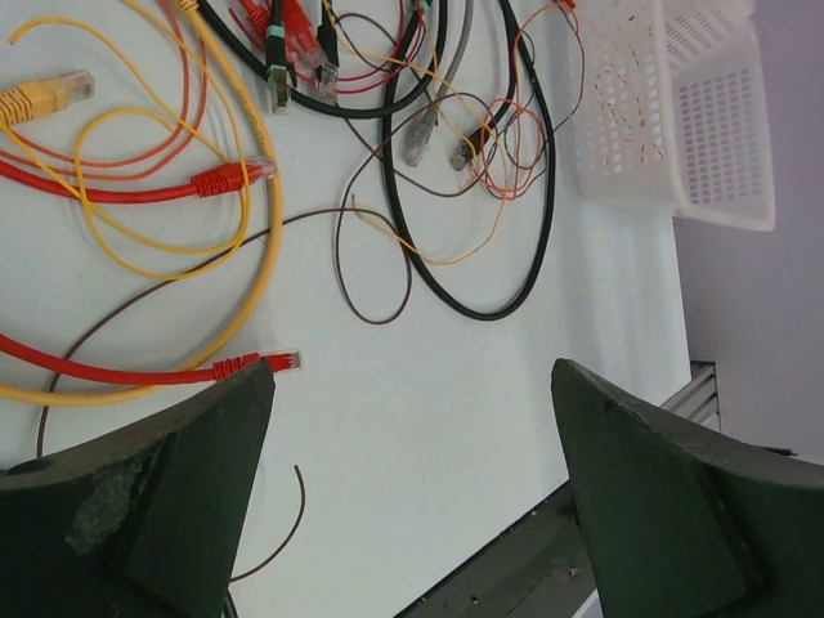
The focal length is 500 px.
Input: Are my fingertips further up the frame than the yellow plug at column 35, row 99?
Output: No.
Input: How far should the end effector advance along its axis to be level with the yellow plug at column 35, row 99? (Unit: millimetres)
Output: Approx. 113 mm.
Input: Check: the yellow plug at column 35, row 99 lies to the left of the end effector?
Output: Yes.
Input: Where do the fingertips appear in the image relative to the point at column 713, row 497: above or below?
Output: Above.
